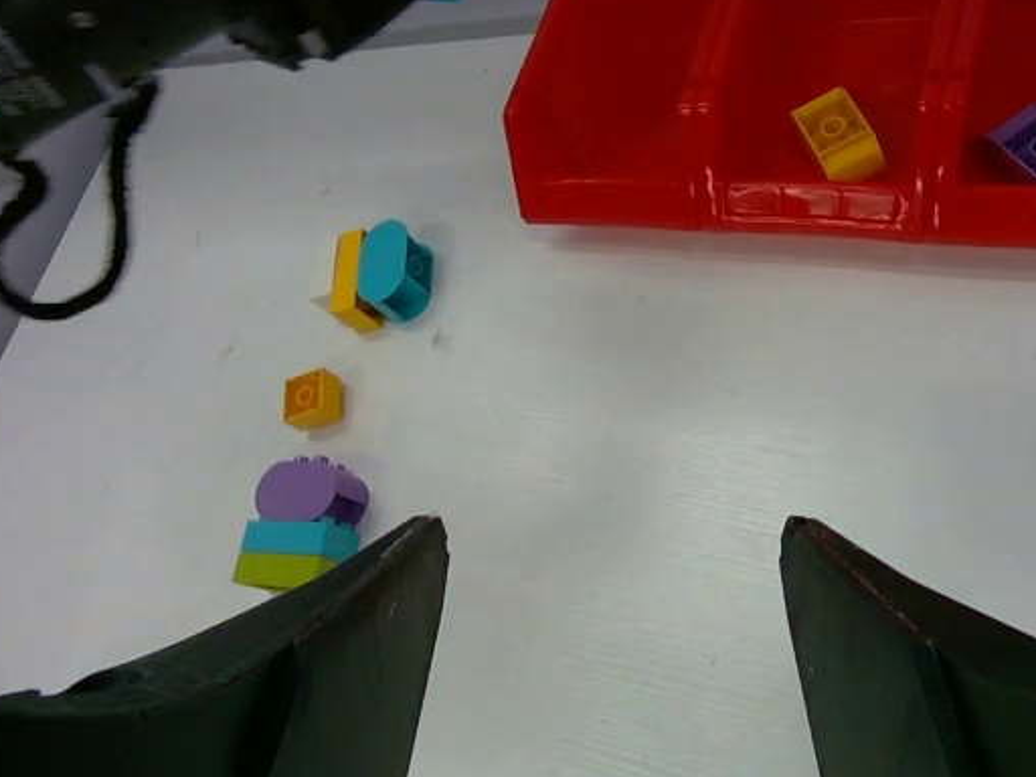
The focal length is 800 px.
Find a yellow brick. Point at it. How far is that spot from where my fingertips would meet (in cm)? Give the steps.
Where the fingertips would meet: at (610, 533), depth ≈ 14.9 cm
Yellow brick: at (840, 136), depth ≈ 43.6 cm
Ahead = object depth - fingertip depth = 43.6 - 14.9 = 28.7 cm
Right of the fingertips ≈ 12.6 cm
Down from the fingertips ≈ -17.7 cm
Straight-line distance = √(ahead² + right² + down²) = √(28.7² + 12.6² + (-17.7)²) = 36.0 cm
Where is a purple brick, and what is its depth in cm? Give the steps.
Pixel: (300, 490)
Edges: (260, 485), (367, 495)
Apparent size = √((367 - 260)² + (495 - 485)²) = 107 px
True size ≈ 6.7 cm
Distance from the camera = focal length × true size / apparent size = 800 × 6.7 / 107 = 50.1 cm
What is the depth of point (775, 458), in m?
0.409
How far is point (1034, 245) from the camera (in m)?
0.376
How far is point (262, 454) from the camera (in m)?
0.547
